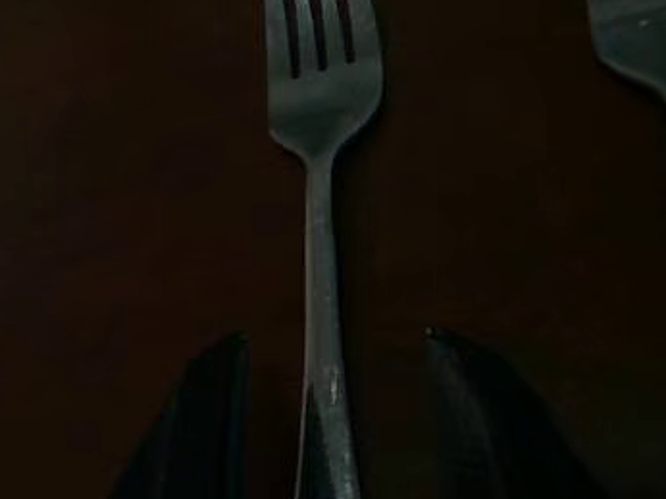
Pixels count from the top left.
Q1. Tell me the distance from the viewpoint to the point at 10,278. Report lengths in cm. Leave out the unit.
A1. 15.7

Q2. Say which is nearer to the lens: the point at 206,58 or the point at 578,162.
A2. point at 578,162

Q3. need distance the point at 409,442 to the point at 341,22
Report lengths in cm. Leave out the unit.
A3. 7.9

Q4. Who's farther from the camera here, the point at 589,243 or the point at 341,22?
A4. point at 341,22

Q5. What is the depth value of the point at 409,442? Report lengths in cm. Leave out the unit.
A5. 10.7

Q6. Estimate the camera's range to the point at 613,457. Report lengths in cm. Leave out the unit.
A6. 10.0

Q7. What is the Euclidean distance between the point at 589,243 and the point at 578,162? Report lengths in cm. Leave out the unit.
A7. 1.4

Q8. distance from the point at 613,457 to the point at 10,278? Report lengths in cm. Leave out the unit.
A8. 11.8

